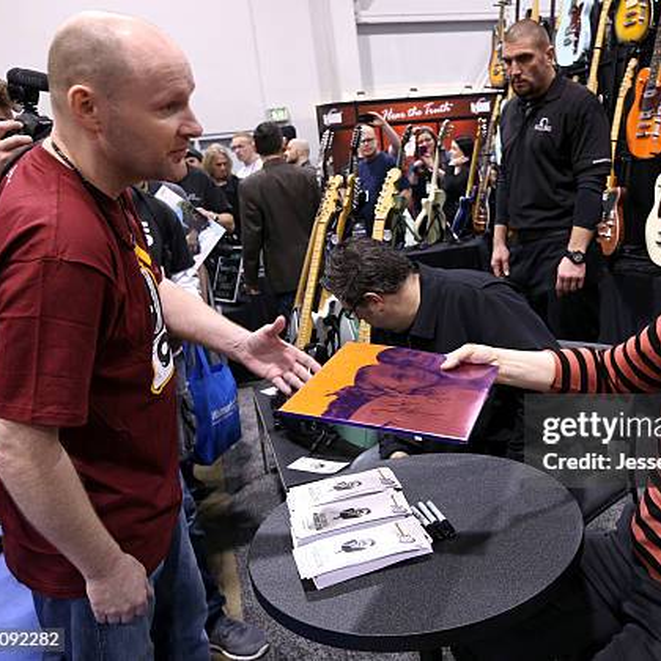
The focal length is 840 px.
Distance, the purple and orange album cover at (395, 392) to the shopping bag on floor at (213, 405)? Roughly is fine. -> Approx. 1.1 m.
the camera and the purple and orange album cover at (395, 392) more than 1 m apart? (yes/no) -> Yes.
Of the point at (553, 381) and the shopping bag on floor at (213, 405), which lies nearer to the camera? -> The point at (553, 381).
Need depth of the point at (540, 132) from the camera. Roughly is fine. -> Approx. 2.9 m.
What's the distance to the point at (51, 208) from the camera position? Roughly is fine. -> Approx. 1.3 m.
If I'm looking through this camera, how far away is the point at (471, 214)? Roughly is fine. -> Approx. 4.5 m.
